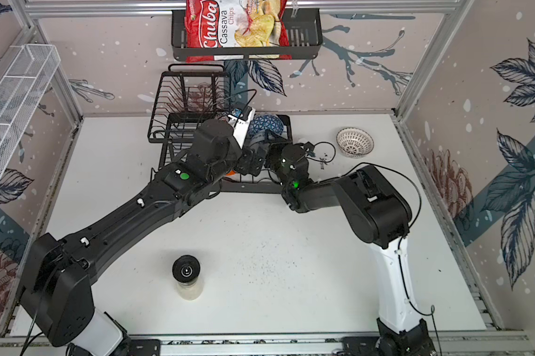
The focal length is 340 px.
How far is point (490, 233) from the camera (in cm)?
86.9
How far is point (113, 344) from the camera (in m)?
0.621
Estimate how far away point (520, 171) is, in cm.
77.7
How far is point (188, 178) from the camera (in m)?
0.583
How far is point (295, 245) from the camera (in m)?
0.924
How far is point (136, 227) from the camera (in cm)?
49.9
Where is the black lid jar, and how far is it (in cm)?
(186, 268), 76.1 cm
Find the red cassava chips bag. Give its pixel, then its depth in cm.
(217, 26), 90.9 cm
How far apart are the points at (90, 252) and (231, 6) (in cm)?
69.0
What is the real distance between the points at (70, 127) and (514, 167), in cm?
134.0
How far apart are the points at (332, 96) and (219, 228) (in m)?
0.655
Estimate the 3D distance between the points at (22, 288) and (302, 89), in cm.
102.9
